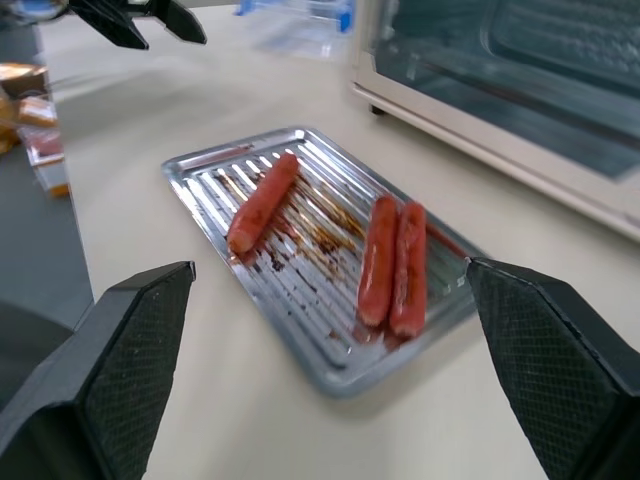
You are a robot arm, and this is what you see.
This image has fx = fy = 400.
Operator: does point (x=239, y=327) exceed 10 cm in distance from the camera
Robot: yes
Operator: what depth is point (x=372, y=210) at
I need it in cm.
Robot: Somewhere near 27.2 cm.
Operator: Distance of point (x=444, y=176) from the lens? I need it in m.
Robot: I'd say 0.344 m.
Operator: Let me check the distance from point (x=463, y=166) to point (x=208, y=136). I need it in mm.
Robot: Looks like 240 mm.
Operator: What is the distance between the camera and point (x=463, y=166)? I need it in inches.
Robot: Roughly 14.0 in.
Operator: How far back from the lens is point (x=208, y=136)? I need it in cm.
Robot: Looks like 37.9 cm.
